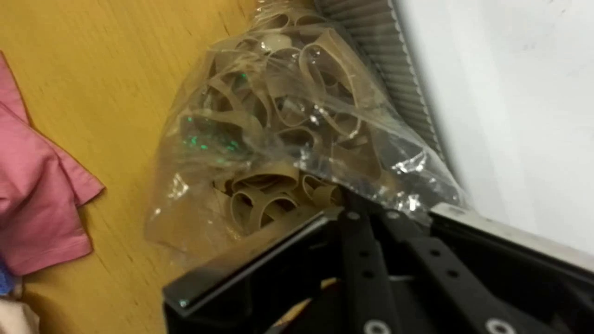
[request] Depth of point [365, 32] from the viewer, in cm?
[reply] 21.6 cm
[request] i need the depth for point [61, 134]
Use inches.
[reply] 13.2 in
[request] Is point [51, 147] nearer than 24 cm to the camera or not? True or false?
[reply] False
